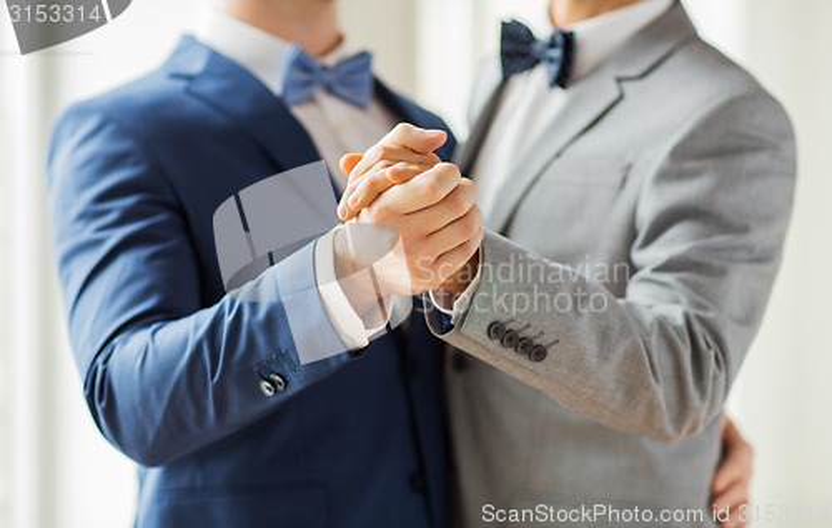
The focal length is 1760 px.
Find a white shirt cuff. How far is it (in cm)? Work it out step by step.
Position in the image: (338, 298)
Edges: (316, 244), (361, 347)
Apparent size = √((361 − 316)² + (347 − 244)²) = 112 px
True size ≈ 10.5 cm
Distance from the camera = focal length × true size / apparent size = 1760 × 10.5 / 112 = 165.0 cm
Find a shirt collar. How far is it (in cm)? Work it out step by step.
Position in the image: (255, 47)
Edges: (197, 29), (335, 64)
Apparent size = √((335 − 197)² + (64 − 29)²) = 142 px
True size ≈ 16.6 cm
Distance from the camera = focal length × true size / apparent size = 1760 × 16.6 / 142 = 205.7 cm
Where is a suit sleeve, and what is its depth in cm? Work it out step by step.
Position in the image: (664, 292)
Edges: (541, 388), (794, 152)
Apparent size = √((794 − 541)² + (388 − 152)²) = 346 px
True size ≈ 35.6 cm
Distance from the camera = focal length × true size / apparent size = 1760 × 35.6 / 346 = 181.1 cm
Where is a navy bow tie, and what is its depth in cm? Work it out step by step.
Position in the image: (328, 79)
Edges: (283, 79), (373, 82)
Apparent size = √((373 − 283)² + (82 − 79)²) = 90 px
True size ≈ 10.6 cm
Distance from the camera = focal length × true size / apparent size = 1760 × 10.6 / 90 = 207.3 cm
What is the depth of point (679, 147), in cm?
186.3
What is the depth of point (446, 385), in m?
2.017
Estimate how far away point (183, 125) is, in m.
1.933
